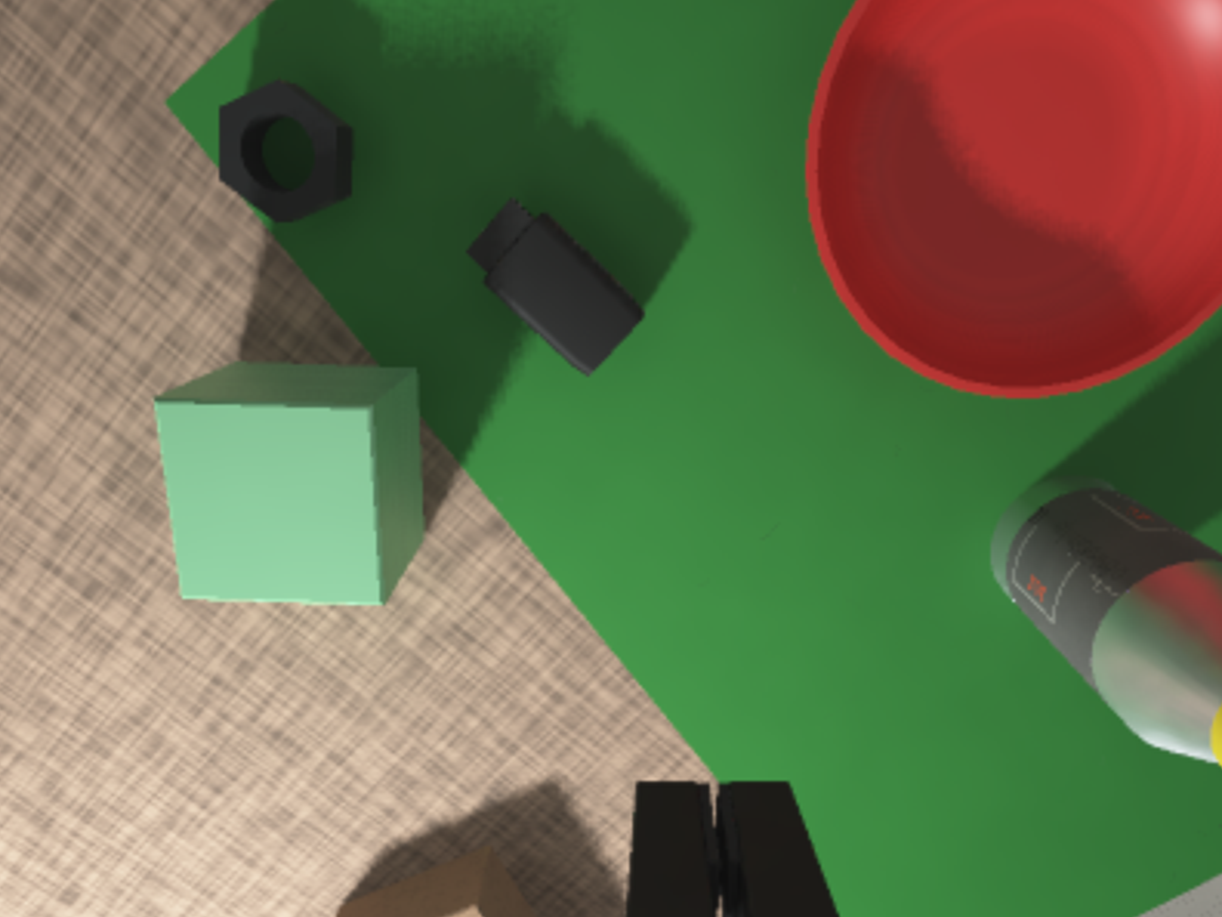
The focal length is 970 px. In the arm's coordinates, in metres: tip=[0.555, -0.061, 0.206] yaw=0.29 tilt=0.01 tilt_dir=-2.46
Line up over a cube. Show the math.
Cube: pixel (294, 483)
Where the gripper would land: (662, 421)
Gap right in the picture: about -0.100 m
Gap up in the picture: about -0.003 m
Picture right, in the arm's axes = (cos(yaw), sin(yaw)) = (cos(0.29), sin(0.29)) = (0.958, 0.286)
Picture up, in the arm's axes = (-sin(yaw), cos(yaw)) = (-0.286, 0.958)
Move = gap right * picture right + gap up * picture up = -0.100 * (0.958, 0.286) + (-0.003) * (-0.286, 0.958) = (-0.095, -0.031) m
New position = tip + move = (0.555, -0.061) + (-0.095, -0.031) = (0.460, -0.092) m
Length of the move = sqrt((-0.095)^2 + (-0.031)^2) = 0.100 m
Lined up to begin with (within 0.02 m)? 0.100 >= 0.02, so no
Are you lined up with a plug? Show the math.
Plug: pixel (556, 285)
Where the gripper would land: (662, 421)
Gap right in the picture: about -0.032 m
Gap up in the picture: about 0.044 m
Picture right, in the arm's axes = (cos(yaw), sin(yaw)) = (cos(0.29), sin(0.29)) = (0.958, 0.286)
Picture up, in the arm's axes = (-sin(yaw), cos(yaw)) = (-0.286, 0.958)
Move = gap right * picture right + gap up * picture up = -0.032 * (0.958, 0.286) + 0.044 * (-0.286, 0.958) = (-0.043, 0.033) m
New position = tip + move = (0.555, -0.061) + (-0.043, 0.033) = (0.512, -0.028) m
Length of the move = sqrt((-0.043)^2 + 0.033^2) = 0.054 m
Lined up (within 0.02 m)? 0.054 >= 0.02, so no
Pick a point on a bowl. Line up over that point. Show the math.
Bowl: pixel (1053, 159)
Where the gripper would land: (662, 421)
Gap right in the picture: about 0.111 m
Gap up in the picture: about 0.077 m
Picture right, in the arm's axes = (cos(yaw), sin(yaw)) = (cos(0.29), sin(0.29)) = (0.958, 0.286)
Picture up, in the arm's axes = (-sin(yaw), cos(yaw)) = (-0.286, 0.958)
Move = gap right * picture right + gap up * picture up = 0.111 * (0.958, 0.286) + 0.077 * (-0.286, 0.958) = (0.084, 0.106) m
New position = tip + move = (0.555, -0.061) + (0.084, 0.106) = (0.639, 0.045) m
Length of the move = sqrt(0.084^2 + 0.106^2) = 0.135 m
Lined up to begin with (within 0.02 m)? 0.135 >= 0.02, so no
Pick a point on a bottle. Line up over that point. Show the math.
Bottle: pixel (1189, 646)
Where the gripper would land: (662, 421)
Gap right in the picture: about 0.119 m
Gap up in the picture: about -0.030 m
Picture right, in the arm's axes = (cos(yaw), sin(yaw)) = (cos(0.29), sin(0.29)) = (0.958, 0.286)
Picture up, in the arm's axes = (-sin(yaw), cos(yaw)) = (-0.286, 0.958)
Move = gap right * picture right + gap up * picture up = 0.119 * (0.958, 0.286) + (-0.030) * (-0.286, 0.958) = (0.123, 0.005) m
New position = tip + move = (0.555, -0.061) + (0.123, 0.005) = (0.678, -0.056) m
Length of the move = sqrt(0.123^2 + 0.005^2) = 0.123 m
Lined up to begin with (within 0.02 m)? 0.123 >= 0.02, so no
